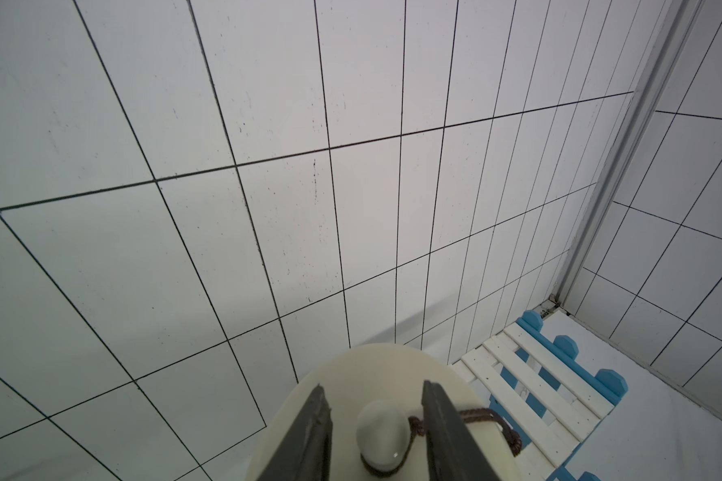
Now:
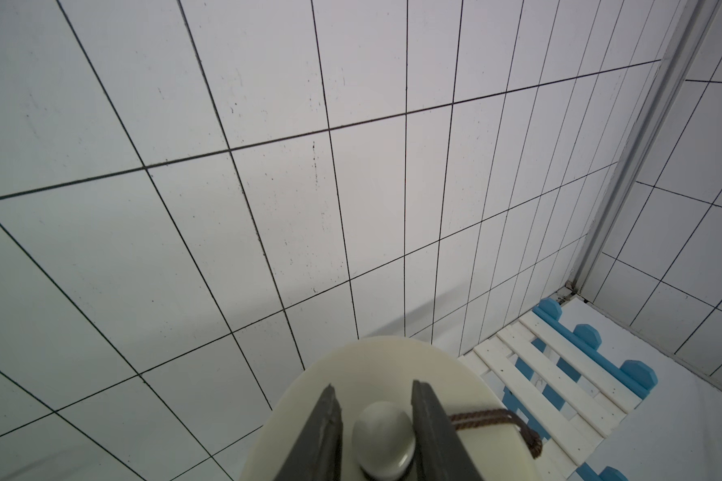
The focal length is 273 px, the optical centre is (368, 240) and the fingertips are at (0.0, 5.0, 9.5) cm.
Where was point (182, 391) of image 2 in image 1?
[176, 399]
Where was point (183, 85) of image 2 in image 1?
[196, 106]
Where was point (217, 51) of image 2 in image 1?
[229, 77]
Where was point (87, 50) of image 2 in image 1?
[111, 73]
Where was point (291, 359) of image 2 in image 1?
[284, 367]
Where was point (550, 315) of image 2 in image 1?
[532, 327]
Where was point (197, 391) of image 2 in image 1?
[190, 398]
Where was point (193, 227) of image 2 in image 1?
[196, 237]
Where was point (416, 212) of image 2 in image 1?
[409, 226]
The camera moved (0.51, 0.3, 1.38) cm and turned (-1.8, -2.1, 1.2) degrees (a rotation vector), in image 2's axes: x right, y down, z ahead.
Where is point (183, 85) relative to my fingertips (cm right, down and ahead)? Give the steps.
In image 1: (196, 106)
Lens distortion: small
With the camera's turn undone = (196, 106) rotated by (1.8, 2.1, -1.2) degrees = (204, 102)
Shift in x = 204 − 183 = 21 px
Pixels from centre = 204 − 368 = -164 px
Depth = (focal length × move right − pixels from centre × move ahead) ÷ shift = (273 × 0.51 − (-164) × 1.38) ÷ 21 = (139.23 − (-226.32)) ÷ 21 = 365.55 ÷ 21 = 17.4 cm
Right of the camera ≈ -11.8 cm
Down from the camera ≈ -9.3 cm
From the fingertips = (right, down, depth) − fingertips = (-11.8, -9.3, 17.4) − (0.0, 5.0, 9.5) = (-11.8, -14.3, 7.9) cm
If I closed now, would that point be between the fingertips? no
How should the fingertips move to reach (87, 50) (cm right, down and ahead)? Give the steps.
In image 1: (111, 73)
Lens distortion: small
With the camera's turn undone = (111, 73) rotated by (1.8, 2.1, -1.2) degrees = (121, 72)
Shift in x = 121 − 87 = 34 px
Pixels from centre = 121 − 368 = -247 px
Depth = (focal length × move right − pixels from centre × move ahead) ÷ shift = (273 × 0.51 − (-247) × 1.38) ÷ 34 = (139.23 − (-340.86)) ÷ 34 = 480.09 ÷ 34 = 14.1 cm
Right of the camera ≈ -14.6 cm
Down from the camera ≈ -9.2 cm
From the fingertips = (right, down, depth) − fingertips = (-14.6, -9.2, 14.1) − (0.0, 5.0, 9.5) = (-14.6, -14.2, 4.6) cm
If I closed now, would that point be between the fingertips? no
